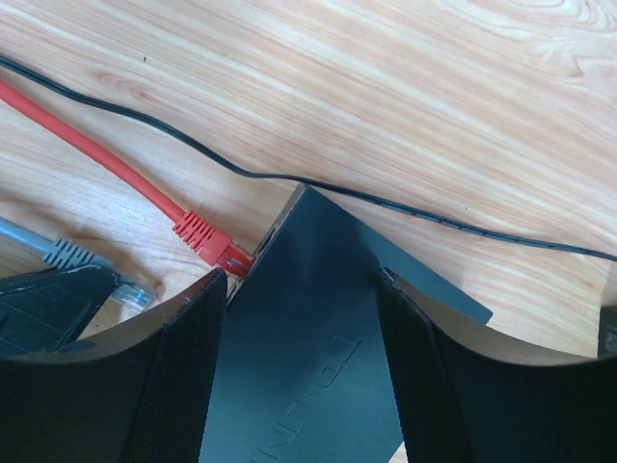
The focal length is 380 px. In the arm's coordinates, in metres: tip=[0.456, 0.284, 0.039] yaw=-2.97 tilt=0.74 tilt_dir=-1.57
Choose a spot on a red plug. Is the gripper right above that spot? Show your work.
Red plug: at (215, 246)
Spot straight below the gripper: (301, 280)
Gap right in the image ≈ -0.034 m
Gap up in the image ≈ 0.014 m
Image right, in the arm's axes = (cos(yaw), sin(yaw)) = (cos(-2.97), sin(-2.97)) = (-0.985, -0.171)
Image up, in the arm's axes = (-sin(yaw), cos(yaw)) = (0.171, -0.985)
Move = gap right · image right + gap up · image up = -0.034 · (-0.985, -0.171) + 0.014 · (0.171, -0.985) = (0.036, -0.008) m
Goal = tip + move = (0.456, 0.284) + (0.036, -0.008) = (0.492, 0.276) m
Length of the move = √(0.036² + (-0.008)²) = 0.037 m
Lined up (within 0.02 m)? 0.037 ≥ 0.02, so no
